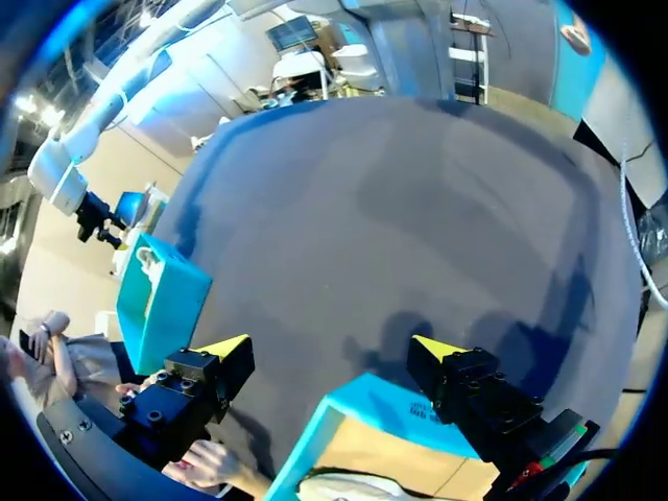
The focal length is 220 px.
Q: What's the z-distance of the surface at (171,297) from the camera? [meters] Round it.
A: The camera is 0.39m from the surface at (171,297).
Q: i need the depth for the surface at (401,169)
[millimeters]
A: The surface at (401,169) sits about 389mm away.
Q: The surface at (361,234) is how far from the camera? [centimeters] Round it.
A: Approximately 37cm.
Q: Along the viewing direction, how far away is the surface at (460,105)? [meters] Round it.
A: 0.39m, roughly.
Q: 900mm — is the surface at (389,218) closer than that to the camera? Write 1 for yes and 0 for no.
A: 1
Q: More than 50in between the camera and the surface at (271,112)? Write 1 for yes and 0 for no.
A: 0
